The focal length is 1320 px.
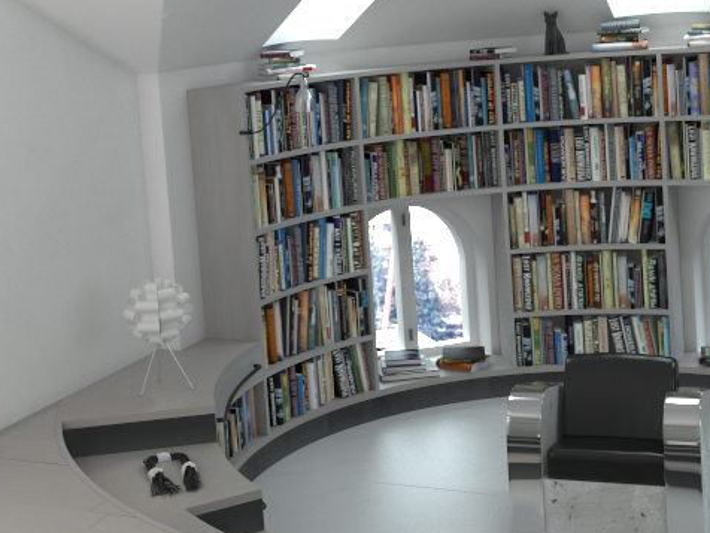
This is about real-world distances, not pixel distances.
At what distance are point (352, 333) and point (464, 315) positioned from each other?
31.4 ft

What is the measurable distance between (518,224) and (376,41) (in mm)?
1402

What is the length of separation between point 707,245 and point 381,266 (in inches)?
720

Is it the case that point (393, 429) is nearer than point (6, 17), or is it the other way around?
point (6, 17)

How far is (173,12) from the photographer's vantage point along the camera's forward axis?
597cm

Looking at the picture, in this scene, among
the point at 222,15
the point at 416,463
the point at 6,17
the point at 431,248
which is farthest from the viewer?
the point at 431,248

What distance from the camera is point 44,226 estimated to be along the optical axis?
6108 millimetres

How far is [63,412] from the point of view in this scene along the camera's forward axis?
6069 mm

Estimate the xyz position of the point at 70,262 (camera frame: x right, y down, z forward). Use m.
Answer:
(-1.37, -0.02, 6.31)

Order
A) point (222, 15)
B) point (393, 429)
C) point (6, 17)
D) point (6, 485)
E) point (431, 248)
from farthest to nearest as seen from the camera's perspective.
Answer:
1. point (431, 248)
2. point (393, 429)
3. point (222, 15)
4. point (6, 17)
5. point (6, 485)

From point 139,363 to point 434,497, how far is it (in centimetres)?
163

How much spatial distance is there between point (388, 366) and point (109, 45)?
2840mm

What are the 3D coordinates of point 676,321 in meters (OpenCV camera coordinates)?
(1.91, 0.32, 8.15)

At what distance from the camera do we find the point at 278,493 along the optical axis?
6.90m

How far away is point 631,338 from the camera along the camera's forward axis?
8.22 metres

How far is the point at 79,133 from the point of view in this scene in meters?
6.35

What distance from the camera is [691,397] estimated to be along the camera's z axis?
5931 millimetres

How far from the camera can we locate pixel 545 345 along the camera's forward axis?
8290 mm

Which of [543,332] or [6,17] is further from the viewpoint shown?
[543,332]

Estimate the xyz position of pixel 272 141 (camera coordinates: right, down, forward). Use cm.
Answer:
(-45, -69, 722)

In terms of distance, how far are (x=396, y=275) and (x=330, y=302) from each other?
27.4 feet

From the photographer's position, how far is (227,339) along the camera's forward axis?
7.22 m

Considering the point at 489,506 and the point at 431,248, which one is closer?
the point at 489,506
